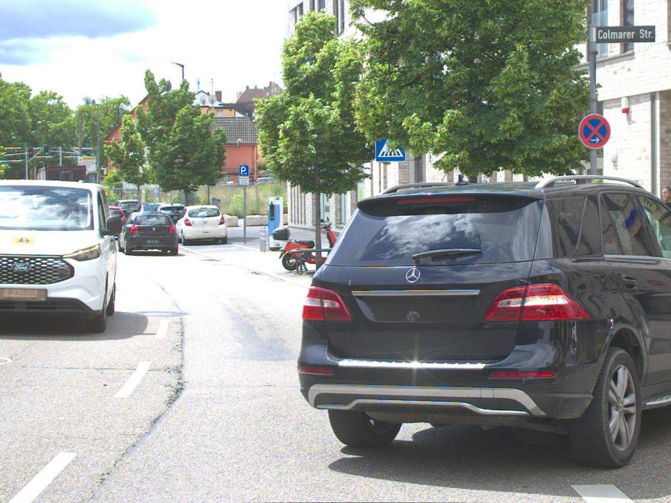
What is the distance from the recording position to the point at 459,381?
7.95 metres

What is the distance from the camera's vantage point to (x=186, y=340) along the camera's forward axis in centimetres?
1781

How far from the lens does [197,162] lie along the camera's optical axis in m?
60.3

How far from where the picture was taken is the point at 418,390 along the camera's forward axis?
318 inches

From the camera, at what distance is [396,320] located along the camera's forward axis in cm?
830

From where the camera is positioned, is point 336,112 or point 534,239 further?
point 336,112

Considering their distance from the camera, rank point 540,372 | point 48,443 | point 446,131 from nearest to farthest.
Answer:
1. point 540,372
2. point 48,443
3. point 446,131

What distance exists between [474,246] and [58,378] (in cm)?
589

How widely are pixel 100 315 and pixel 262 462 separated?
29.9 feet

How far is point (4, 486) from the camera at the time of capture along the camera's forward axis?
26.8 ft

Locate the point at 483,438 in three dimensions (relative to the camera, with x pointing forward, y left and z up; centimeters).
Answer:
(850, -88, -110)

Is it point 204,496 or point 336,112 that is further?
point 336,112

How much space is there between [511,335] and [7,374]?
7011 mm

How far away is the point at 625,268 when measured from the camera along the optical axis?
8.89 metres

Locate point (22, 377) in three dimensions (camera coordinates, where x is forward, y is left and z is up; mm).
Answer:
(13508, 2936, -1170)

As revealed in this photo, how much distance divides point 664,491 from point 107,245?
11211 mm

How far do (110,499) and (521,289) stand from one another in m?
2.54

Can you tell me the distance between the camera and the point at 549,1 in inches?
703

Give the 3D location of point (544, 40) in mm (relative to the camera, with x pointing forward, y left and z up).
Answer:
(17965, -2621, 2626)

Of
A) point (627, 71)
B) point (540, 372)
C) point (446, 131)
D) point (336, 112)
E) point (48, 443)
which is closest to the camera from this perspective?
point (540, 372)

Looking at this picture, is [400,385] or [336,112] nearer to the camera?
[400,385]

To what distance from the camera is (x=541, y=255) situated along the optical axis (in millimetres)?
8030

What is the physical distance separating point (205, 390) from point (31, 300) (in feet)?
16.4
